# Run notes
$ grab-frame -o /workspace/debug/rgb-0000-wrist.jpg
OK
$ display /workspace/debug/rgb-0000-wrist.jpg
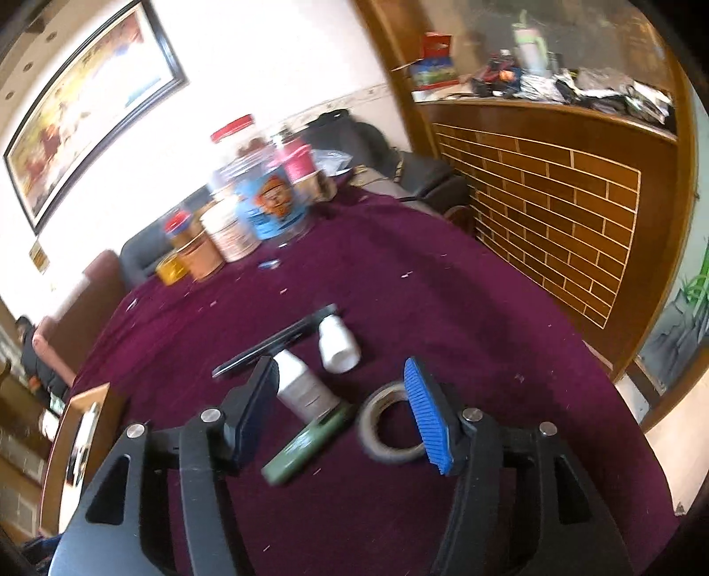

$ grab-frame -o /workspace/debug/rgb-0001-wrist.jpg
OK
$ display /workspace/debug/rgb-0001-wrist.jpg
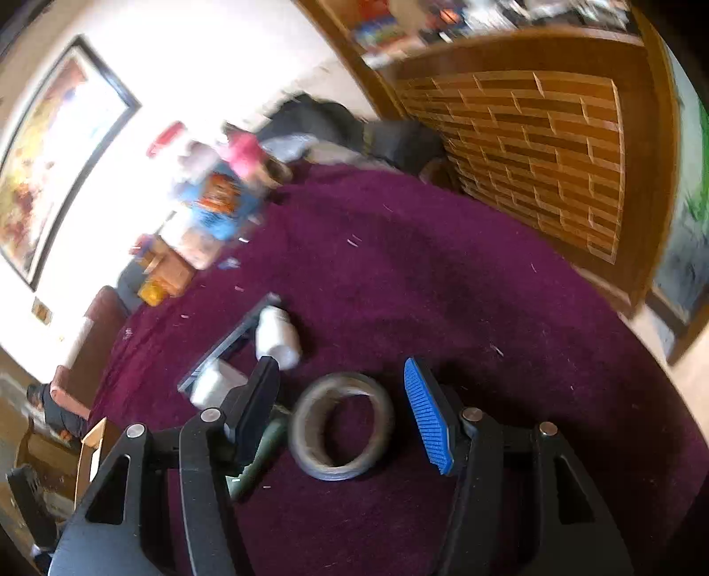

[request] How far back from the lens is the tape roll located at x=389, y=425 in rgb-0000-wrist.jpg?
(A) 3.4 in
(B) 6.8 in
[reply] (B)
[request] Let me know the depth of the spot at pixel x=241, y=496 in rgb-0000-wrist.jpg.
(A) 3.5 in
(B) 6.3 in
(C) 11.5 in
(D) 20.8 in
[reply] (B)
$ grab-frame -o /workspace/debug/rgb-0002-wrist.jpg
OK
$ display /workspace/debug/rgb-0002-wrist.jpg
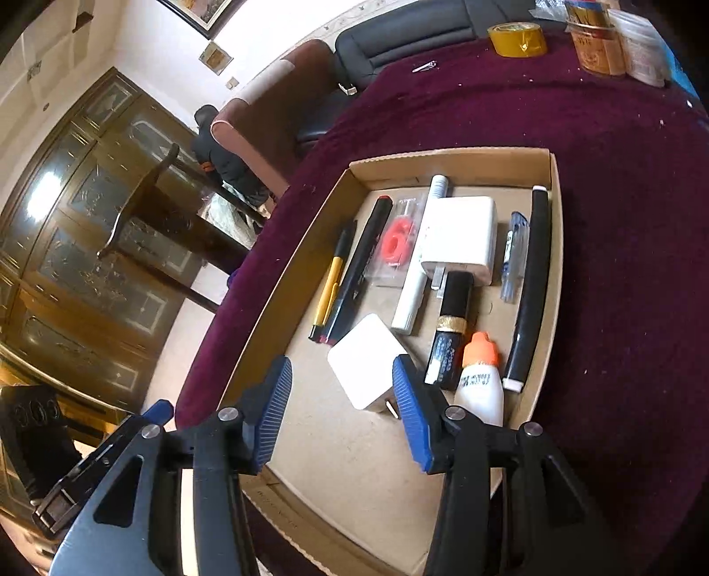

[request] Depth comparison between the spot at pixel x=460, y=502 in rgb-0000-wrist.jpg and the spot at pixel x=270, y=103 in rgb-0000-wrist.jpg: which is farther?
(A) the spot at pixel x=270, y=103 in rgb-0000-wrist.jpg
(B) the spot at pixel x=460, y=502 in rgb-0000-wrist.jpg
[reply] (A)
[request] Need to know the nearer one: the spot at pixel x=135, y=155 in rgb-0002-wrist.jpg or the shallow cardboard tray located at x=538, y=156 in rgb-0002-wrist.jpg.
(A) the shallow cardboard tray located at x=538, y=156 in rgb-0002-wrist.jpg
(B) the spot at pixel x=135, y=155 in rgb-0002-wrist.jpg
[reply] (A)
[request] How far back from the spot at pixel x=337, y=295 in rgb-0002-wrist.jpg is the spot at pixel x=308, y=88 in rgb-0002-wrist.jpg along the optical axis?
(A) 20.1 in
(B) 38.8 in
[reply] (B)
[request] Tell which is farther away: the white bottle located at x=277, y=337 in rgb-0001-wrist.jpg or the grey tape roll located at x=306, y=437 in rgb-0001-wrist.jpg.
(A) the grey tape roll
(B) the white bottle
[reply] (B)
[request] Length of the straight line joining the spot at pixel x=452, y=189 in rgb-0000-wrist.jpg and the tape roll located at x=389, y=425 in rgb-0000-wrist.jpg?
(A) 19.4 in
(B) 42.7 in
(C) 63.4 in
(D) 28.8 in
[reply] (B)
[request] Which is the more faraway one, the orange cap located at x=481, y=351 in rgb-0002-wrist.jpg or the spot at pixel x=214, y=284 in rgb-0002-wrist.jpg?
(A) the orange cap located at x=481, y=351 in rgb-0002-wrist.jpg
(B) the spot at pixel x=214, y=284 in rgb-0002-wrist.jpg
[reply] (B)
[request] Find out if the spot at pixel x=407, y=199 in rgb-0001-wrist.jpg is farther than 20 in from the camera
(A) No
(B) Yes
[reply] (A)
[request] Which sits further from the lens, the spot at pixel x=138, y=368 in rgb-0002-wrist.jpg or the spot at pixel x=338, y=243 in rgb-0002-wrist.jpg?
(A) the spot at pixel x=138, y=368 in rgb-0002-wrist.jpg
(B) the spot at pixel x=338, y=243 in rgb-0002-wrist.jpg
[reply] (A)
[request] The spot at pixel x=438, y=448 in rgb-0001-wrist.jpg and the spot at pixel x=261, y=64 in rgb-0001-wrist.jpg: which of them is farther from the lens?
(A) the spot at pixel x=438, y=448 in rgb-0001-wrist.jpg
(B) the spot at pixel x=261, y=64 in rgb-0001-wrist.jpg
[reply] (B)
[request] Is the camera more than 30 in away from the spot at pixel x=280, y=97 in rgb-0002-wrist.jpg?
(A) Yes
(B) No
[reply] (A)
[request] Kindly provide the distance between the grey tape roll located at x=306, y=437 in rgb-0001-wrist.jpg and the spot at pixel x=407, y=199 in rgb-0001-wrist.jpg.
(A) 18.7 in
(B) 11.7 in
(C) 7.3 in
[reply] (C)
